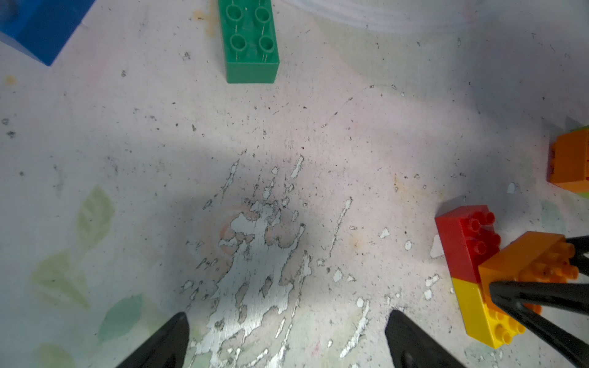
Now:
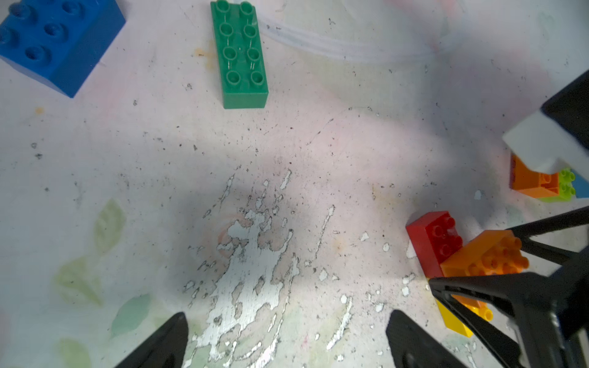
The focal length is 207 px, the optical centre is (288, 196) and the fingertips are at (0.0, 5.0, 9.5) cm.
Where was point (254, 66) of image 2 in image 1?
[263, 30]
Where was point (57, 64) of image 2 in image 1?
[25, 21]
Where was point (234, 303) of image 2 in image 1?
[238, 306]
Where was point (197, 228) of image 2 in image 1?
[196, 221]
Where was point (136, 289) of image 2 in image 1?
[127, 288]
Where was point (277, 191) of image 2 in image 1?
[287, 180]
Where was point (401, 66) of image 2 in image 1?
[431, 38]
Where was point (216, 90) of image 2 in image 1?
[218, 61]
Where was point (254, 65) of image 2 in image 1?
[263, 28]
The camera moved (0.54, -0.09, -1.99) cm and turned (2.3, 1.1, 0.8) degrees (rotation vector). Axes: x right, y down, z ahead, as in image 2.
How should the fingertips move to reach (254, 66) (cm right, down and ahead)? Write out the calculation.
Match in image 1: (263, 30)
Lens distortion: small
With the camera's turn undone = (263, 30) rotated by (-2.3, -1.1, -0.8) degrees = (258, 43)
Shift in y = 43 − 66 = -23 px
Pixels from centre = 43 − 196 = -153 px
Depth = (focal length × move down − pixels from centre × move ahead) ÷ shift = (207 × (-0.09) − (-153) × (-1.99)) ÷ (-23) = (-18.63 − 304.47) ÷ (-23) = -323.1 ÷ (-23) = 14.0 cm
Right of the camera ≈ -2.3 cm
Down from the camera ≈ -8.3 cm
Offset = (right, down, depth) − fingertips = (-2.3, -8.3, 14.0) − (0.0, 5.0, 9.5) = (-2.3, -13.3, 4.5) cm
Would closing now pinch that exact spot? no
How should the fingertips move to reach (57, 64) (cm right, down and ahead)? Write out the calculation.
Match in image 1: (25, 21)
Lens distortion: small
With the camera's turn undone = (25, 21) rotated by (-2.3, -1.1, -0.8) degrees = (21, 34)
Shift in x = 21 − 57 = -36 px
Pixels from centre = 21 − 288 = -267 px
Depth = (focal length × move right − pixels from centre × move ahead) ÷ shift = (207 × 0.54 − (-267) × (-1.99)) ÷ (-36) = (111.78 − 531.33) ÷ (-36) = -419.55 ÷ (-36) = 11.7 cm
Right of the camera ≈ -13.0 cm
Down from the camera ≈ -7.1 cm
Offset = (right, down, depth) − fingertips = (-13.0, -7.1, 11.7) − (0.0, 5.0, 9.5) = (-13.0, -12.1, 2.2) cm
Would closing now pinch that exact spot? no
